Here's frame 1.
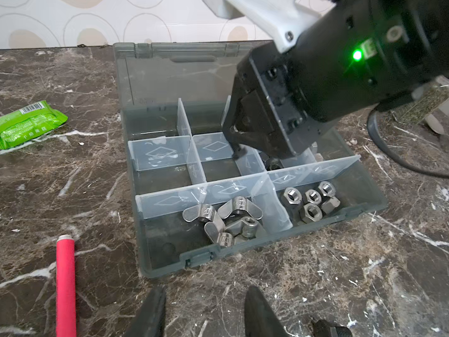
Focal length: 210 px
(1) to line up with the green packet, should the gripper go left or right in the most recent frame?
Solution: Left.
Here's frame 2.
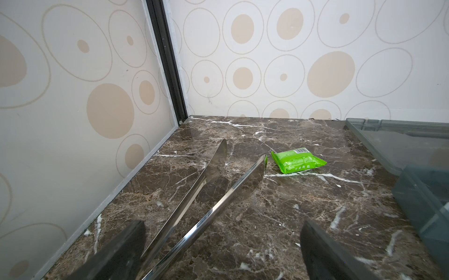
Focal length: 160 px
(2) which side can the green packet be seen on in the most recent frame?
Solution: Right.
